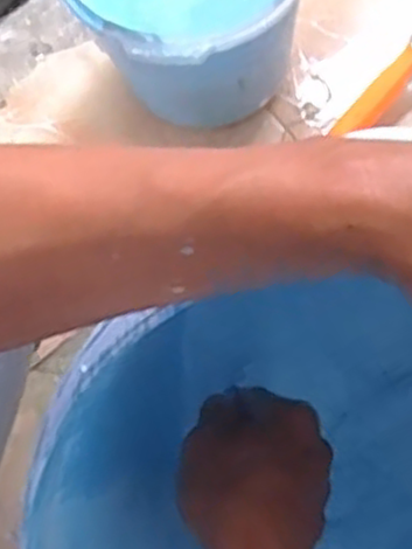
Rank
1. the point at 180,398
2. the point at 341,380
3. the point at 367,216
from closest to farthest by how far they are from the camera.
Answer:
the point at 367,216
the point at 180,398
the point at 341,380

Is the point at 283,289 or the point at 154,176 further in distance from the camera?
the point at 283,289

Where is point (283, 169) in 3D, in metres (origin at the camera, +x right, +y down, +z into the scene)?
(0.024, -0.032, 0.253)

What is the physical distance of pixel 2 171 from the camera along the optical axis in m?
0.25

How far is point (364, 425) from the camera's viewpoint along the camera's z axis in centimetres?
63.6

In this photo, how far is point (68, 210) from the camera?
0.25 m

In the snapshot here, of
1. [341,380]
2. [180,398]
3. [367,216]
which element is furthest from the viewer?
[341,380]

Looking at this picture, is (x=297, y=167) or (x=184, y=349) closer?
(x=297, y=167)

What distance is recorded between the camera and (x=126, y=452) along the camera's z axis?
47.4cm

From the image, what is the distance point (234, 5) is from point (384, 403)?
324 millimetres

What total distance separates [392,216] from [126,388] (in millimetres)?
267

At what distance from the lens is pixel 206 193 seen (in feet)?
0.82

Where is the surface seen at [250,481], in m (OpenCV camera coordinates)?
(0.022, 0.096, 0.405)

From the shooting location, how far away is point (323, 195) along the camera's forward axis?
0.25 metres

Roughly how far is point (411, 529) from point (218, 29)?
38.2cm

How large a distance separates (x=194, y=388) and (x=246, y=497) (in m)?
0.13

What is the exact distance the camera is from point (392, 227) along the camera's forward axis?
0.25 metres

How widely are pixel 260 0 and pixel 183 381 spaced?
29.4 centimetres

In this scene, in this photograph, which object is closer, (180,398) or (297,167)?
(297,167)

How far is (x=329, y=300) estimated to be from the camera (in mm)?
663

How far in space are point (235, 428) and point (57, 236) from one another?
218mm

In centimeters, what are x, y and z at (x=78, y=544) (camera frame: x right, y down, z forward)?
(-5.7, 12.3, 41.0)

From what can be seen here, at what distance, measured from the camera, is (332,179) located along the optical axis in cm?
25.1
